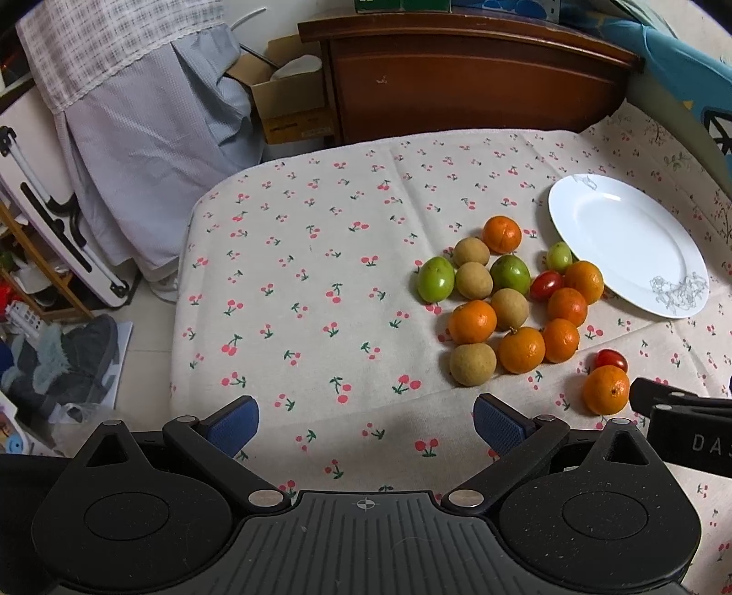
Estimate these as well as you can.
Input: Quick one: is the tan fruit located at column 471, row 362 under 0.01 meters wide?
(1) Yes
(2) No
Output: (2) No
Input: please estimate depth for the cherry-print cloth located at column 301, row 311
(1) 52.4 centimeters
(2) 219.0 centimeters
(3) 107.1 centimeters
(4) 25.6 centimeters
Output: (4) 25.6 centimeters
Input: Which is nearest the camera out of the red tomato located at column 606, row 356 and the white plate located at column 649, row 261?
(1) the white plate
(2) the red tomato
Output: (2) the red tomato
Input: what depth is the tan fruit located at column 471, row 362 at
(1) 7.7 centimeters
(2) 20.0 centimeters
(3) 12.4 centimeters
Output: (2) 20.0 centimeters
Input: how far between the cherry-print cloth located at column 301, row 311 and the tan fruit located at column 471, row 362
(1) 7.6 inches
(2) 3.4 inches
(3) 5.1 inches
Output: (3) 5.1 inches
